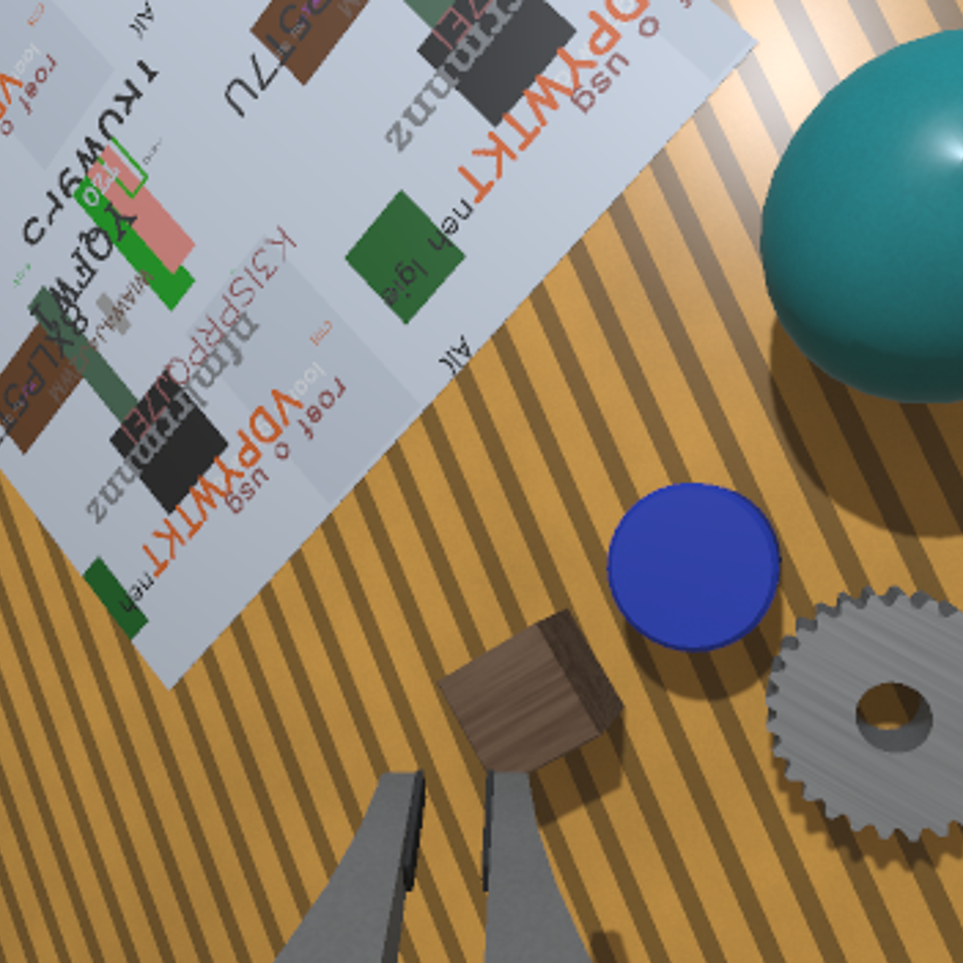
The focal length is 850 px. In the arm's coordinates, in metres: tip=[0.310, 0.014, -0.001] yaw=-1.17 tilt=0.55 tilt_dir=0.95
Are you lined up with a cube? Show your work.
Cube: pixel (533, 698)
Where the gripper would land: (557, 699)
Error right in the picture ≈ -0.005 m
Error up in the picture ≈ 0.000 m
Picture right, in the arm's axes = (cos(yaw), sin(yaw)) = (cos(-1.17), sin(-1.17)) = (0.390, -0.921)
Picture up, in the arm's axes = (-sin(yaw), cos(yaw)) = (0.921, 0.390)
Move = error right × picture right + error up × picture up = -0.005 × (0.390, -0.921) + 0.000 × (0.921, 0.390) = (-0.002, 0.005) m
New position = tip + move = (0.310, 0.014) + (-0.002, 0.005) = (0.308, 0.019) m
Distance to move = √((-0.002)² + 0.005²) = 0.005 m
Lined up (within 0.02 m)? 0.005 < 0.02, so yes
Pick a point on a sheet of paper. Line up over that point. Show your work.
Sheet of paper: pixel (223, 240)
Where the gripper would land: (557, 699)
Error right in the picture ≈ -0.096 m
Error up in the picture ≈ 0.106 m
Picture right, in the arm's axes = (cos(yaw), sin(yaw)) = (cos(-1.17), sin(-1.17)) = (0.390, -0.921)
Picture up, in the arm's axes = (-sin(yaw), cos(yaw)) = (0.921, 0.390)
Move = error right × picture right + error up × picture up = -0.096 × (0.390, -0.921) + 0.106 × (0.921, 0.390) = (0.060, 0.130) m
New position = tip + move = (0.310, 0.014) + (0.060, 0.130) = (0.370, 0.144) m
Distance to move = √(0.060² + 0.130²) = 0.143 m
Lined up before moving (within 0.02 m)? 0.143 ≥ 0.02, so no
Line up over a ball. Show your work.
Ball: pixel (958, 215)
Where the gripper would land: (557, 699)
Error right in the picture ≈ 0.065 m
Error up in the picture ≈ 0.078 m
Picture right, in the arm's axes = (cos(yaw), sin(yaw)) = (cos(-1.17), sin(-1.17)) = (0.390, -0.921)
Picture up, in the arm's axes = (-sin(yaw), cos(yaw)) = (0.921, 0.390)
Move = error right × picture right + error up × picture up = 0.065 × (0.390, -0.921) + 0.078 × (0.921, 0.390) = (0.097, -0.029) m
New position = tip + move = (0.310, 0.014) + (0.097, -0.029) = (0.407, -0.015) m
Distance to move = √(0.097² + (-0.029)²) = 0.101 m
Lined up before moving (within 0.02 m)? 0.101 ≥ 0.02, so no
